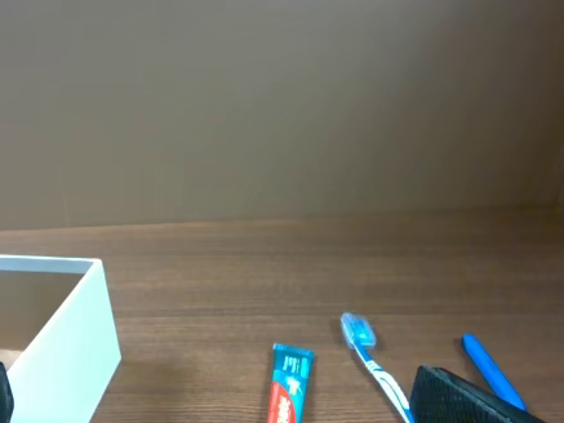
If the toothpaste tube slid a bit leftward in the camera's view, would the room between it and the gripper become smaller or larger?
A: larger B: smaller
B

Counting everything to the gripper's left as seen by the camera, is the toothpaste tube one of the things counted?
A: no B: yes
A

